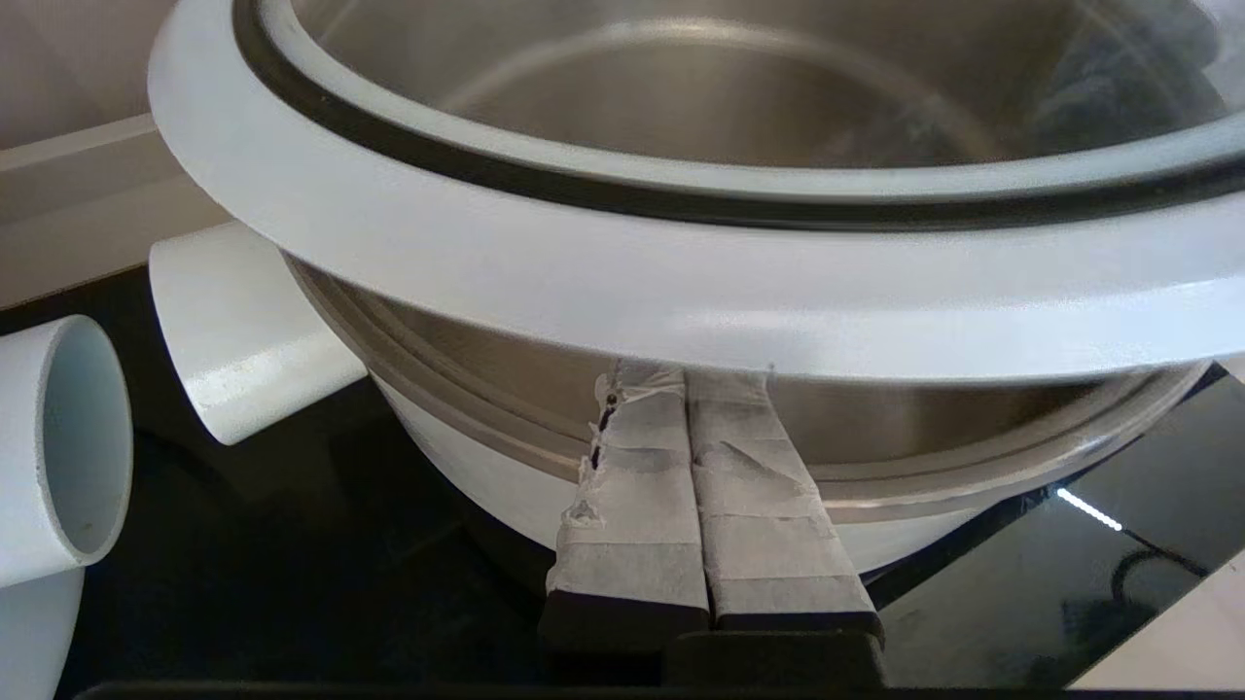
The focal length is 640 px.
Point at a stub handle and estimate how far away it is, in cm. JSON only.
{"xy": [244, 332], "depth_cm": 18.0}
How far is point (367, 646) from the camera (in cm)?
21.9
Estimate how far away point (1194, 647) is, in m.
0.233
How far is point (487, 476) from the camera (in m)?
0.171
